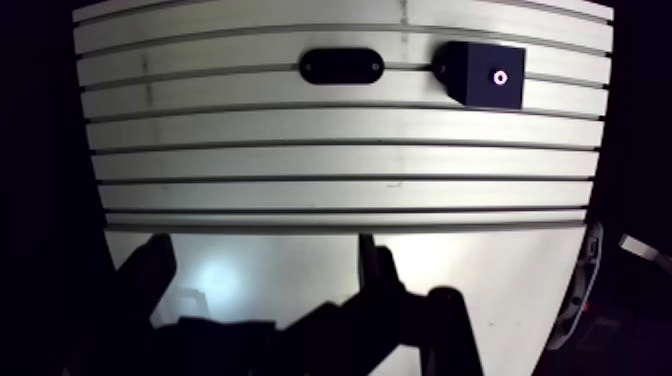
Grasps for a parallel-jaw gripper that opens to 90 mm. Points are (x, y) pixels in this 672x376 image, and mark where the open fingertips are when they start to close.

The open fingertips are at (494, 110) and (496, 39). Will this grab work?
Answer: Yes

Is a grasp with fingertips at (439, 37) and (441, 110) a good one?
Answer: No

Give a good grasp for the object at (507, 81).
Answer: [[479, 110], [482, 36]]

